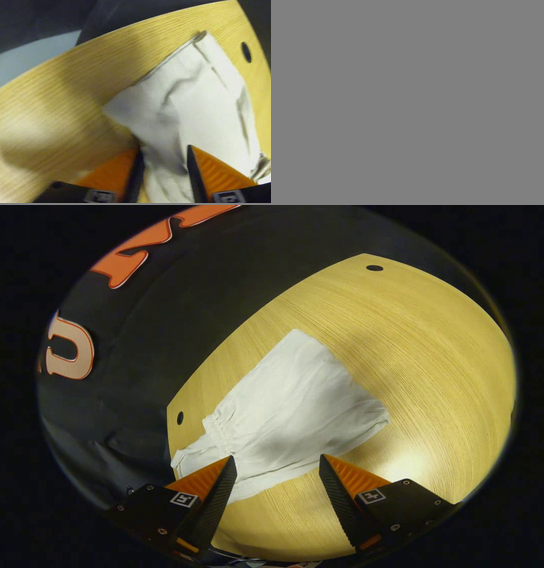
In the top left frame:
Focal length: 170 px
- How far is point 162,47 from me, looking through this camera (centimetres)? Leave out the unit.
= 17.7
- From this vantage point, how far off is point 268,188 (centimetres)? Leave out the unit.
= 5.6
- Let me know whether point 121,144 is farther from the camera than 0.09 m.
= yes
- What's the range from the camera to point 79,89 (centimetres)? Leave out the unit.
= 13.4
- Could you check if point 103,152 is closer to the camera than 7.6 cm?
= no
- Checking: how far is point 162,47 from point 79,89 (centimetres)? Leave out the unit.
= 10.8
